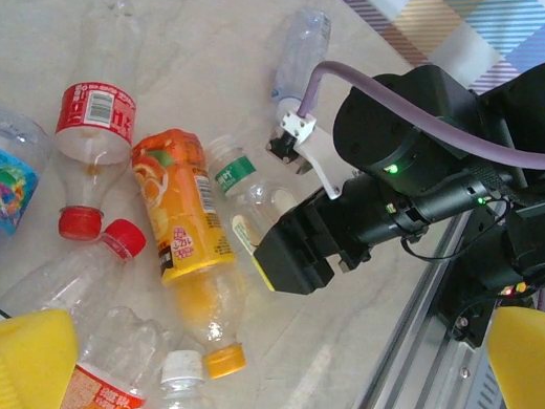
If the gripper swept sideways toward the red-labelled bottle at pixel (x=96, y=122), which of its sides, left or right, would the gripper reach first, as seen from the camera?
right
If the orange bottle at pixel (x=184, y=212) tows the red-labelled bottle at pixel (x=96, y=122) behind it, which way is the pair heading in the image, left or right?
right
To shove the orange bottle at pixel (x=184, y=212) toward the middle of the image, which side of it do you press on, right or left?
left
